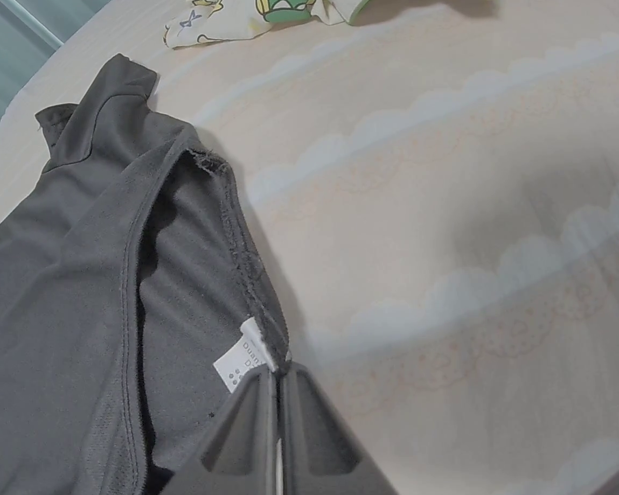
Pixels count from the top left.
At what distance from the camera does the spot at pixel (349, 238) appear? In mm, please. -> 110 millimeters.
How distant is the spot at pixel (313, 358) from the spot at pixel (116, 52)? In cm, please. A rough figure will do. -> 47 centimeters.
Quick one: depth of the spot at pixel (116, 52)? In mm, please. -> 292 millimeters.
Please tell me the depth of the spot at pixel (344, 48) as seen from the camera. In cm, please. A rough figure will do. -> 14 centimeters.
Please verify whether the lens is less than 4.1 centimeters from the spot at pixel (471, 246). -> No.
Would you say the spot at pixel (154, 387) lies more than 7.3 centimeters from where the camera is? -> Yes.
